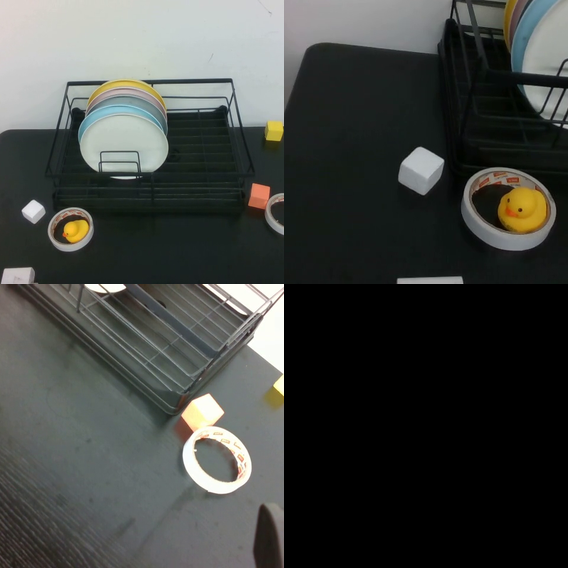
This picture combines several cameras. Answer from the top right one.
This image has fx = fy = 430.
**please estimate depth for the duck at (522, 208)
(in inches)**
16.3 inches or so.

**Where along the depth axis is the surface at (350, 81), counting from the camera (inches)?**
That's 23.8 inches.

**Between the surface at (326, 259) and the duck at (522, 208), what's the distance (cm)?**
Approximately 18.7 centimeters.

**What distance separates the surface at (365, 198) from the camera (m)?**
Looks like 0.445 meters.

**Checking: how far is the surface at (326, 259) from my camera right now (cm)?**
I'd say 38.5 centimeters.

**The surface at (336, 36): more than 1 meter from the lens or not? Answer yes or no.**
No

